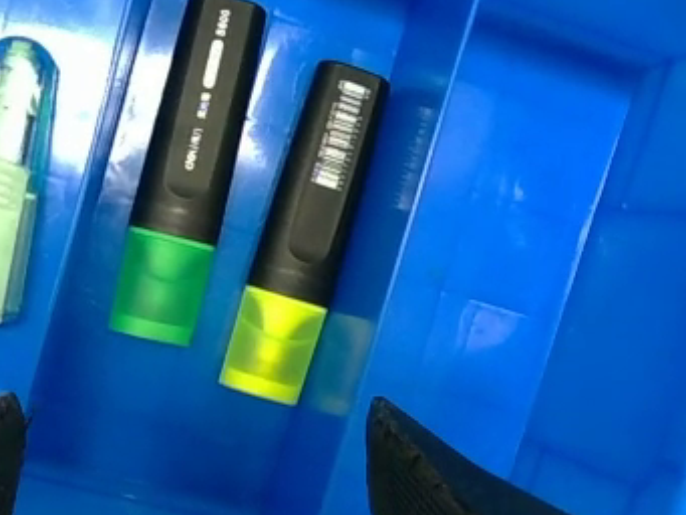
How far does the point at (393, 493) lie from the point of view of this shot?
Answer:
126 millimeters
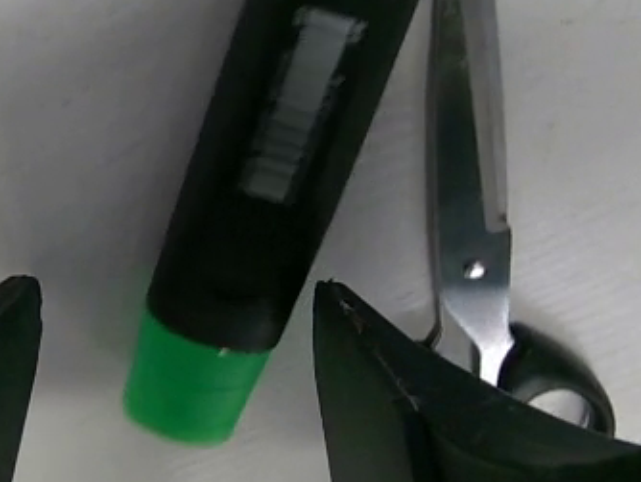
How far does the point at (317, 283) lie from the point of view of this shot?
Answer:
146 millimeters
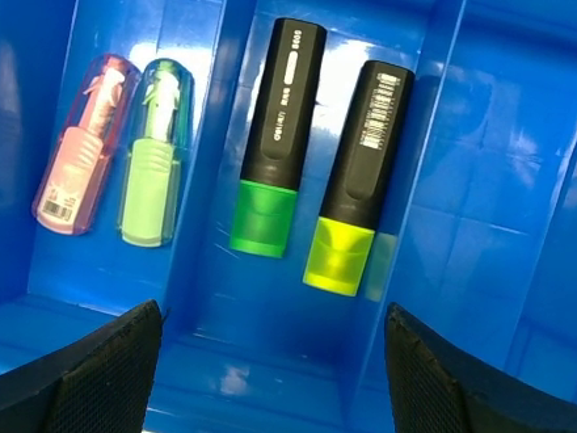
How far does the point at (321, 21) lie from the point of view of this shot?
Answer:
240 millimeters
